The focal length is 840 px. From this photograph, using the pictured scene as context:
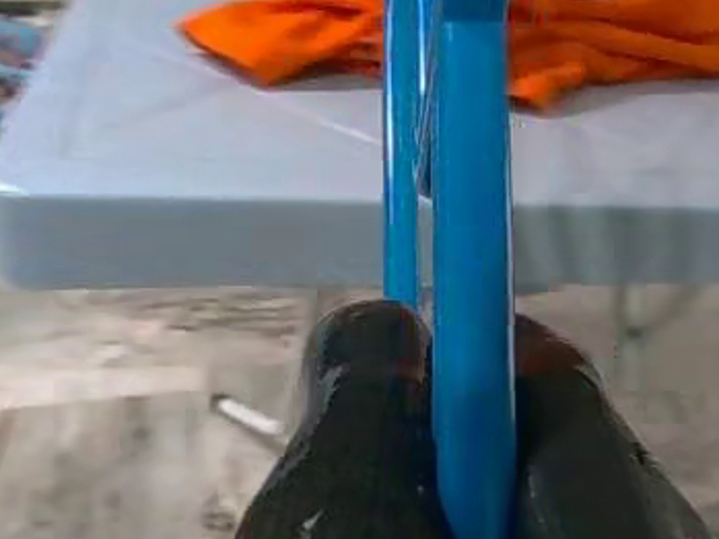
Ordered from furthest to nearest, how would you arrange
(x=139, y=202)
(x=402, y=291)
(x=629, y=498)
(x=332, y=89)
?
(x=332, y=89) > (x=139, y=202) > (x=402, y=291) > (x=629, y=498)

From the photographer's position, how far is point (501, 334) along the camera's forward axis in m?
0.067

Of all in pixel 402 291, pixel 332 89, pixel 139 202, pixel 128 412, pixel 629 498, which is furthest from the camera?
pixel 128 412

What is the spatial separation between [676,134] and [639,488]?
41.5 centimetres

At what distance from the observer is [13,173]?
332 millimetres

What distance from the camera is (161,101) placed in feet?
1.350

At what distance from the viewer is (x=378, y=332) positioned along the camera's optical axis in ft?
0.268

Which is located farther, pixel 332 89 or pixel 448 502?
pixel 332 89

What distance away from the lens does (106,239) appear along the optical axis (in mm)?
328

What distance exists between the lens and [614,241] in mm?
366

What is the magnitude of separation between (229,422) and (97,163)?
920mm

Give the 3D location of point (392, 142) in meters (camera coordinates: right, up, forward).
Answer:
(0.005, 0.021, 0.138)

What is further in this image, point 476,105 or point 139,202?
point 139,202

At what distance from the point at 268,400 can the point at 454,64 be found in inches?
48.16

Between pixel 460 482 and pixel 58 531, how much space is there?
1.095 m

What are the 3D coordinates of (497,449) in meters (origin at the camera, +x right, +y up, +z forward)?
(0.011, -0.014, 0.064)

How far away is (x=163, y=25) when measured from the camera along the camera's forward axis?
1.700 ft

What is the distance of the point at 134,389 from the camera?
1.269m

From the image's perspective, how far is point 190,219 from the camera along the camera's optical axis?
333 millimetres

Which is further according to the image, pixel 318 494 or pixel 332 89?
pixel 332 89

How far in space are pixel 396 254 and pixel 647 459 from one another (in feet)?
0.233

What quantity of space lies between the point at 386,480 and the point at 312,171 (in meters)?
0.303

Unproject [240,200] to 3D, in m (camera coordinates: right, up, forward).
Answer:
(-0.047, 0.027, 0.335)
